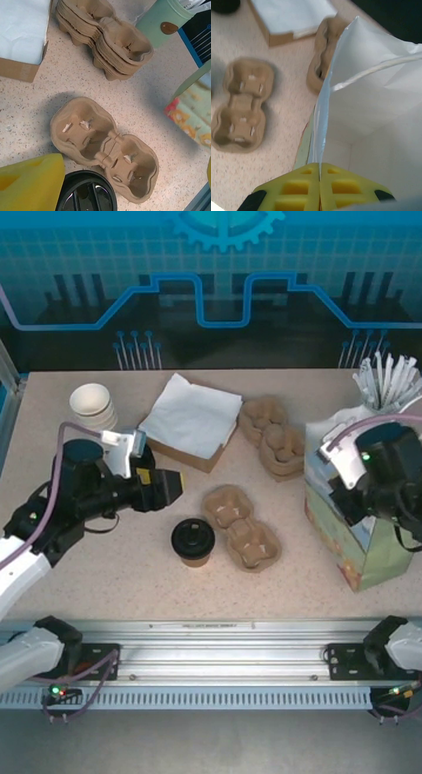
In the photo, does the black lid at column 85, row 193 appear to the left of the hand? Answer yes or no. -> Yes
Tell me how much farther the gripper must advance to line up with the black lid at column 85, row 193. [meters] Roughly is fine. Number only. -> 0.08
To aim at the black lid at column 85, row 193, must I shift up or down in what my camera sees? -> down
